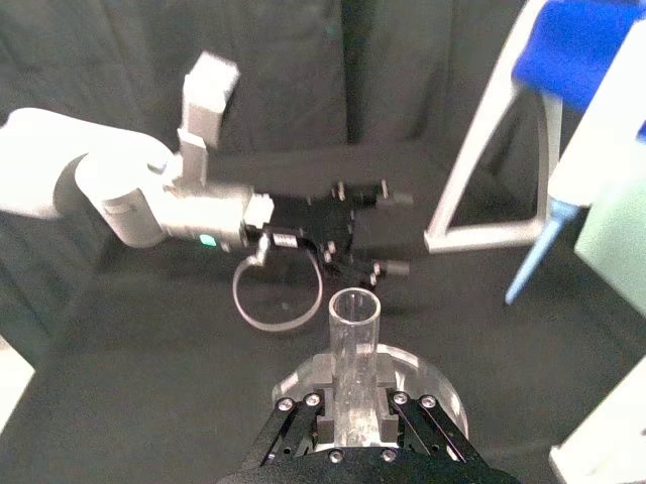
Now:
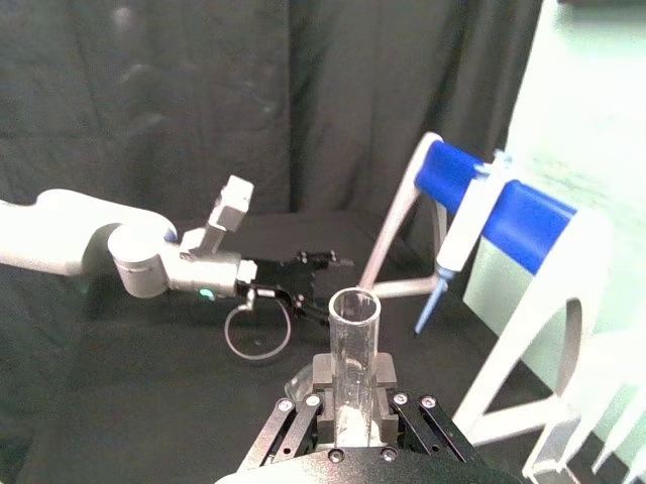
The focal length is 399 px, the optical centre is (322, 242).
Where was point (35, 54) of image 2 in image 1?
out of view
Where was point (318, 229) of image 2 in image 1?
[381, 163]
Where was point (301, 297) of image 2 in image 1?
[332, 249]
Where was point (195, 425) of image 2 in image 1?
[190, 413]
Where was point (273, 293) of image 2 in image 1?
[294, 242]
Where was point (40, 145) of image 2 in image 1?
[64, 77]
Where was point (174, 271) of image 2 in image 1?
[161, 212]
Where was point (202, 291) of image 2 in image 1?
[203, 239]
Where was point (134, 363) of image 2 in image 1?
[135, 326]
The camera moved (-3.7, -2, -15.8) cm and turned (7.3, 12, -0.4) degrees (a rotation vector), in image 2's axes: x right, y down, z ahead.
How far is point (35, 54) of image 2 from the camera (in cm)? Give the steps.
Same point in image 1: out of view, so can't triangulate
Depth: about 69.8 cm
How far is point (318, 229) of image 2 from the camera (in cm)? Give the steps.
Same point in image 1: (381, 163)
Lens distortion: small
With the camera's turn undone = (381, 163) rotated by (-7.3, -12, 0.4) degrees = (297, 216)
Shift in x = 297 - 318 = -21 px
Pixels from centre = 297 - 322 = -25 px
Depth = (focal length * move right - pixels from centre * move ahead) / shift = (399 * (-3.7) - (-25) * (-15.8)) / (-21) = (-1476.3 - 395) / (-21) = -1871.3 / (-21) = 89.1 cm
